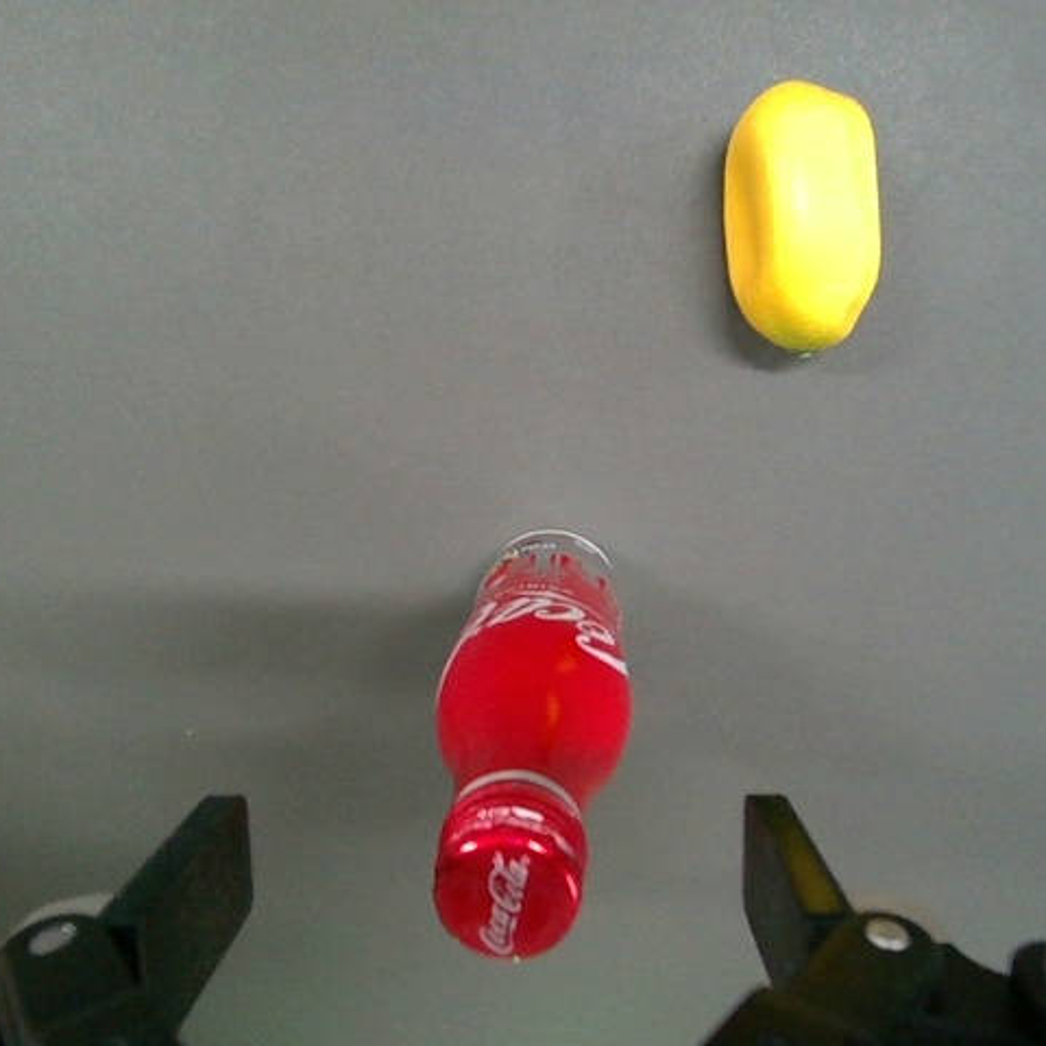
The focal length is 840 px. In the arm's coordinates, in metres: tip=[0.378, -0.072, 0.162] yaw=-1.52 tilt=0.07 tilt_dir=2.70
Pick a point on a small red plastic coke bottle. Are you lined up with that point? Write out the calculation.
Small red plastic coke bottle: pixel (537, 687)
Where the gripper would land: (487, 811)
Error right in the image ≈ 0.007 m
Error up in the image ≈ 0.009 m
Image right, in the arm's axes = (cos(yaw), sin(yaw)) = (cos(-1.52), sin(-1.52)) = (0.051, -0.999)
Image up, in the arm's axes = (-sin(yaw), cos(yaw)) = (0.999, 0.051)
Move = error right × image right + error up × image up = 0.007 × (0.051, -0.999) + 0.009 × (0.999, 0.051) = (0.009, -0.007) m
Target = tip + move = (0.378, -0.072) + (0.009, -0.007) = (0.387, -0.079) m
Distance to move = √(0.009² + (-0.007)²) = 0.011 m
Lined up (within 0.02 m)? 0.011 < 0.02, so yes
